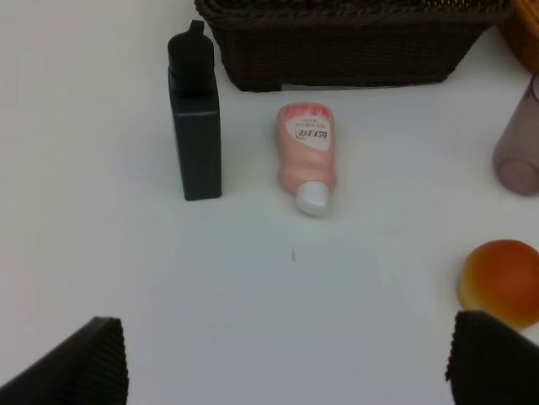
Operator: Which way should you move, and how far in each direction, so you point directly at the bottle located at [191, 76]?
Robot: left by 6.0 cm / up by 1.9 cm
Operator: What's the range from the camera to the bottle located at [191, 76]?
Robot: approx. 36.0 cm
